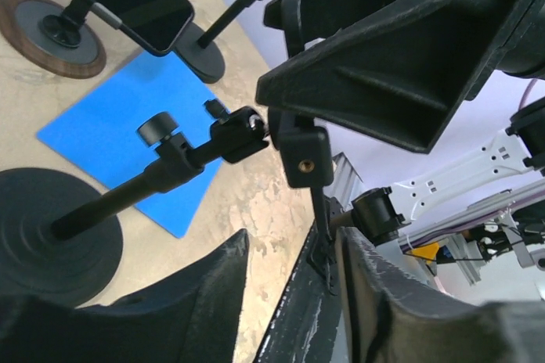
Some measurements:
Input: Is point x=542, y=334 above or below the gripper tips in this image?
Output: below
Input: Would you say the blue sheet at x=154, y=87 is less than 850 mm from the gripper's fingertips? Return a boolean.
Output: true
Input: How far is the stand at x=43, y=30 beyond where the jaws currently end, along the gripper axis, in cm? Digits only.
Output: 24.4
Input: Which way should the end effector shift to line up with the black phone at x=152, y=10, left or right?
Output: left
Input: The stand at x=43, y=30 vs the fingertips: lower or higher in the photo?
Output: higher
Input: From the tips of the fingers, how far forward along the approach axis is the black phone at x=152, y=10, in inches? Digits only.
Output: 10.6
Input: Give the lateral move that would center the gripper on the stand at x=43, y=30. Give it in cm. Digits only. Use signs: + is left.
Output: 25.9
